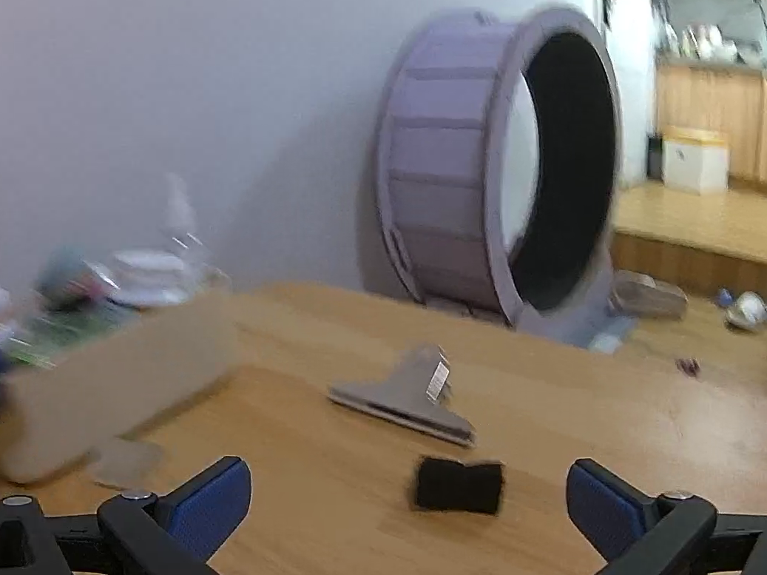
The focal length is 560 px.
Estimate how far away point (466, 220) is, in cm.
105.2
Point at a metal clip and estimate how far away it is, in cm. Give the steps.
Pixel: (411, 397)
Edge pixels: (398, 424), (424, 346)
Apparent span = sqrt((424 - 398)^2 + (424 - 346)^2) = 82 px
Actual span ≈ 5.0 cm
Distance = focal length * actual span / apparent span = 560 * 5.0 / 82 = 34.1 cm
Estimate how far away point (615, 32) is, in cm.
227.7
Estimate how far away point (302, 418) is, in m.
0.326
